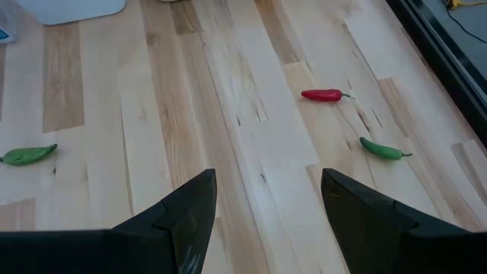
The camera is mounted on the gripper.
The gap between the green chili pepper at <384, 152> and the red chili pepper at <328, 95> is 57 millimetres.
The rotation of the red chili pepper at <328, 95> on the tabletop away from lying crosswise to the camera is 1°.
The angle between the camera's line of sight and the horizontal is 67°.
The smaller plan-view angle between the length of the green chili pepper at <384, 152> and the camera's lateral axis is 23°.
